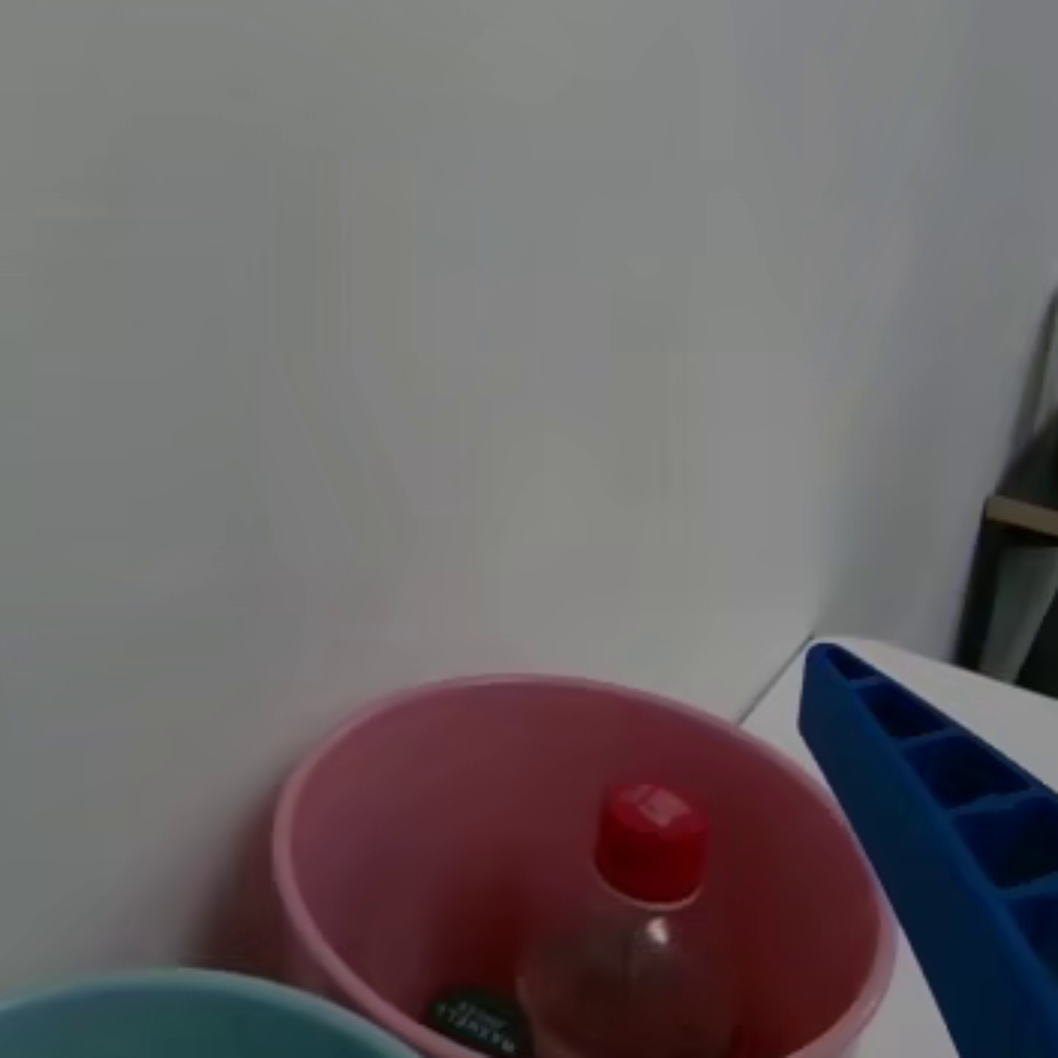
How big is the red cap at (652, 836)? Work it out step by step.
True size ~ 3.3 cm
Edge pixels: (646, 903), (657, 786)
Size in the image = sqrt((657 - 646)**2 + (903 - 786)**2) = 118 px
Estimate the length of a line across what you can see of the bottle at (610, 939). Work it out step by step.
True size ~ 5.7 cm
Edge pixels: (527, 953), (709, 924)
Size in the image = sqrt((709 - 527)**2 + (953 - 924)**2) = 184 px
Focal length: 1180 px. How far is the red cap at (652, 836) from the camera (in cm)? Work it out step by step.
Depth = focal length * true size / size in the image = 1180 * 3.3 / 118 = 33.0 cm
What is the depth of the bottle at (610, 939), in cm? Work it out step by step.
Depth = focal length * true size / size in the image = 1180 * 5.7 / 184 = 36.6 cm
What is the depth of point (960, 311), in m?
1.025
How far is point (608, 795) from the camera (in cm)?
36.1
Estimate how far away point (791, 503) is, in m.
0.733
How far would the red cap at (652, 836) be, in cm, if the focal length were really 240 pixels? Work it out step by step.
Depth = focal length * true size / size in the image = 240 * 3.3 / 118 = 6.7 cm
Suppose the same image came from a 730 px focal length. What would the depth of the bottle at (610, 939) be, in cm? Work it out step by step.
Depth = focal length * true size / size in the image = 730 * 5.7 / 184 = 22.6 cm
